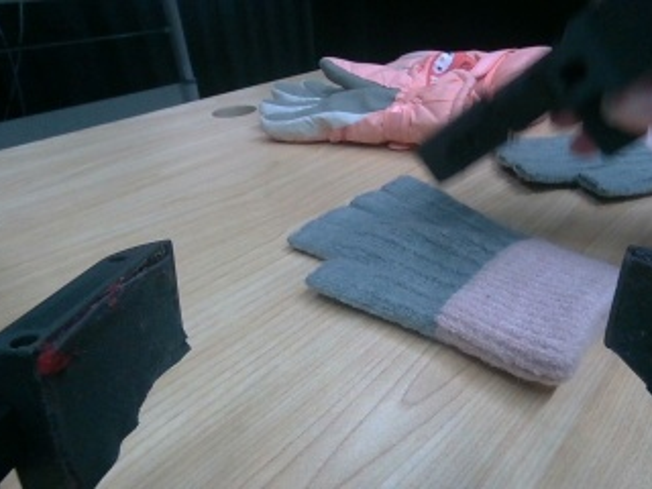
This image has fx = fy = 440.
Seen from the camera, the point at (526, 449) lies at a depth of 0.137 metres.
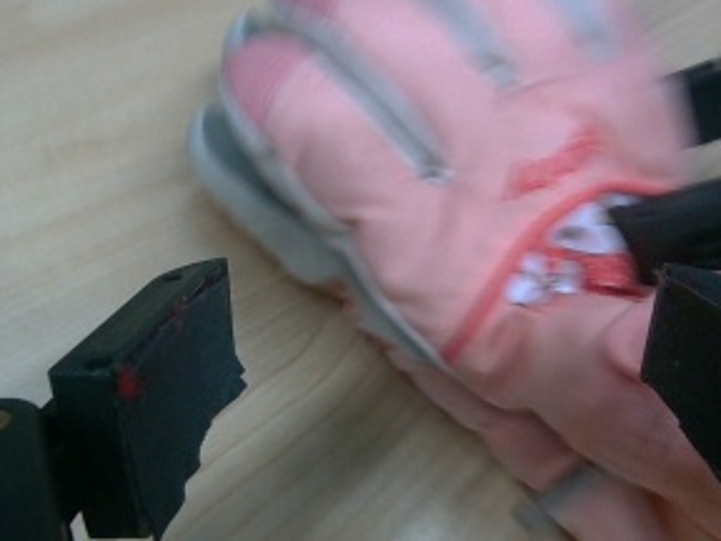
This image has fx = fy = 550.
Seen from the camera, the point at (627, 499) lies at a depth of 0.132 metres.
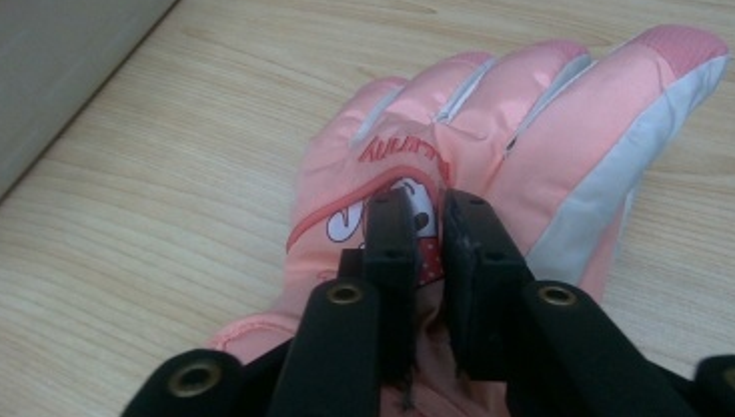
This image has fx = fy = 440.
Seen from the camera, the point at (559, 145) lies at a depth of 0.119 metres.
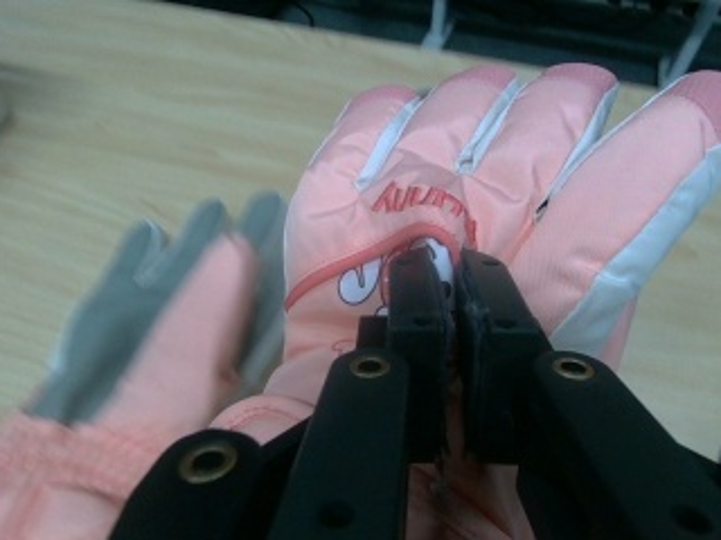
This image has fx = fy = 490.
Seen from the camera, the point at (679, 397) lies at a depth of 0.238 metres.
